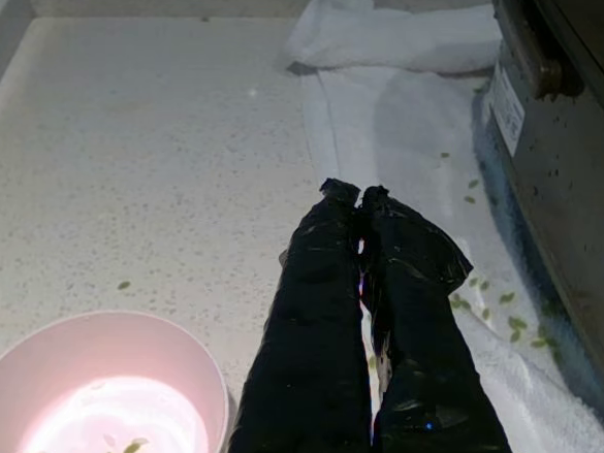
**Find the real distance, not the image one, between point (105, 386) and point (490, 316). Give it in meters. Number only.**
0.218

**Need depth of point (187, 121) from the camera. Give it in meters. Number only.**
0.526

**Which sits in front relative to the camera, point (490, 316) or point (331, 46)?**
point (490, 316)

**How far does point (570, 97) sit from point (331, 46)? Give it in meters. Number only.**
0.292

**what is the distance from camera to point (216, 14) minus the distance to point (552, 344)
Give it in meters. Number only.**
0.274

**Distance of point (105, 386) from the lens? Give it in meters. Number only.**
0.344

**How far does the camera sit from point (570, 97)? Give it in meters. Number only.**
0.314

